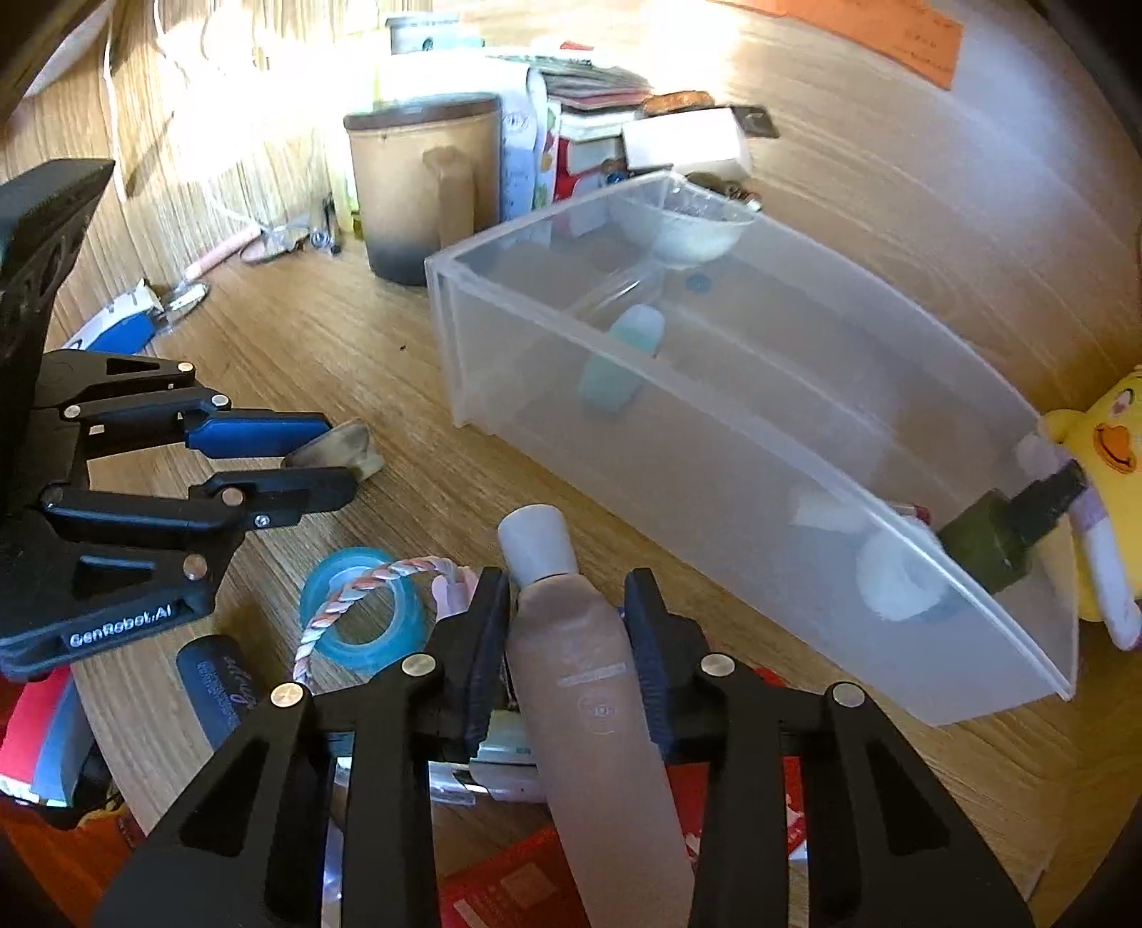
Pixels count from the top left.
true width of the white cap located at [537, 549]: 0.019 meters
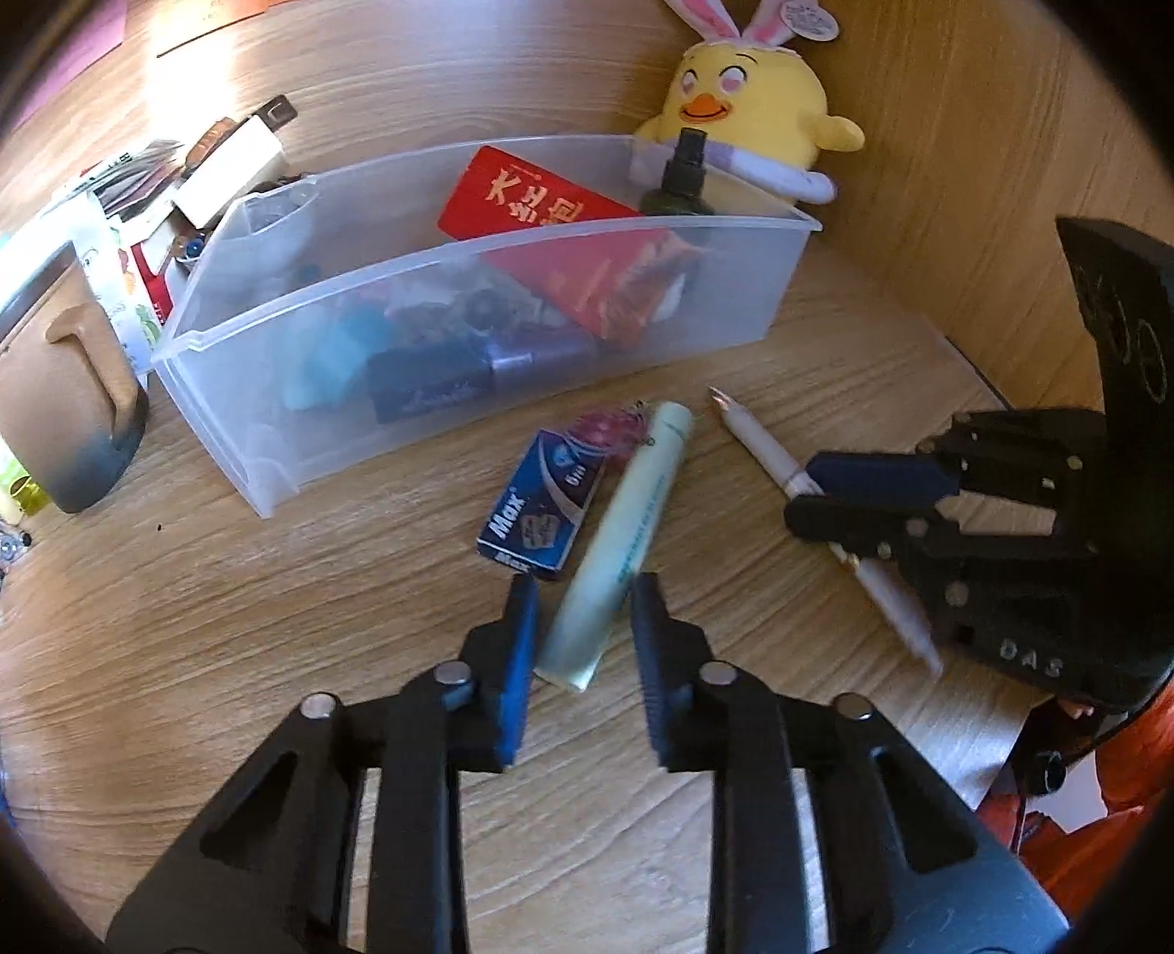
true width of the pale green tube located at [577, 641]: 0.015 meters
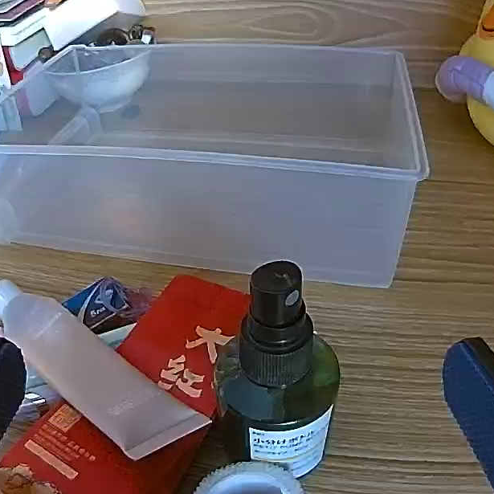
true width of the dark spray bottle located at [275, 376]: 0.038 meters
